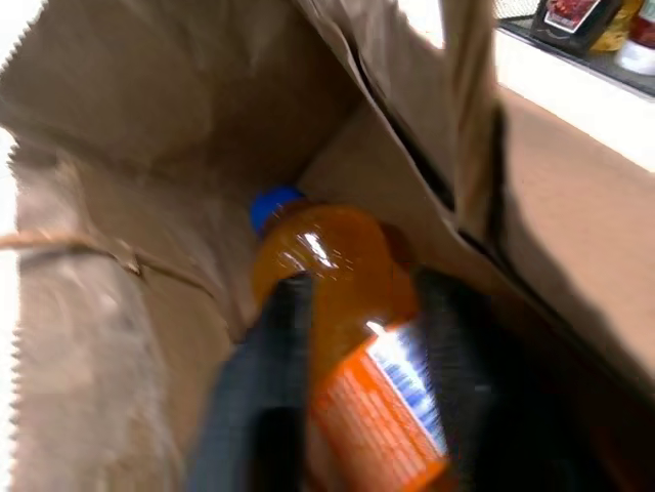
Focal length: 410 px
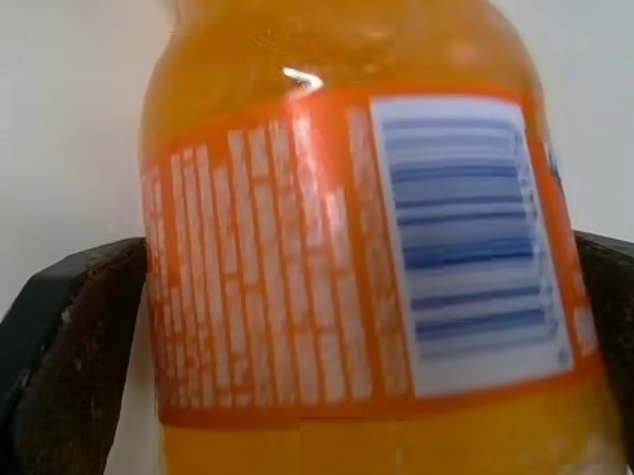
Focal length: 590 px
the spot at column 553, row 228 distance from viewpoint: 3 in.
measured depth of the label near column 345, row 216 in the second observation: 3 in.
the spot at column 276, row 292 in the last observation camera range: 3 in.
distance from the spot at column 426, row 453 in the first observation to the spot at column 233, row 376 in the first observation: 2 in.
